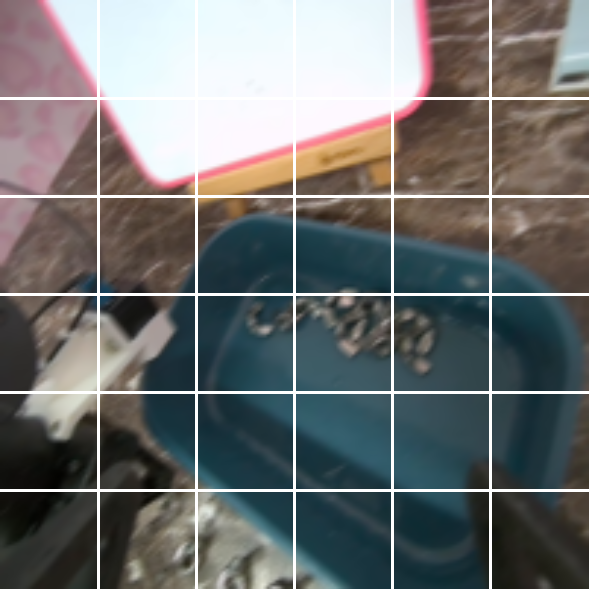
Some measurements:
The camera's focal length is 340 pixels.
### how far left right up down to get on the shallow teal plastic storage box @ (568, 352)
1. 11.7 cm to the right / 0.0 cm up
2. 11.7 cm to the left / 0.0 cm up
1

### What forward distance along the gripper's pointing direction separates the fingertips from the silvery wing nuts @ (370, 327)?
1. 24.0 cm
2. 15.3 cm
2

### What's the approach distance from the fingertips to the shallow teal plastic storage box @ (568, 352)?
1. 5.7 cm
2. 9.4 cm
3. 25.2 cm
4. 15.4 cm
1

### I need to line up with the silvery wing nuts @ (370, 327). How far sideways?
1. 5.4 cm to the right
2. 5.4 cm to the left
1

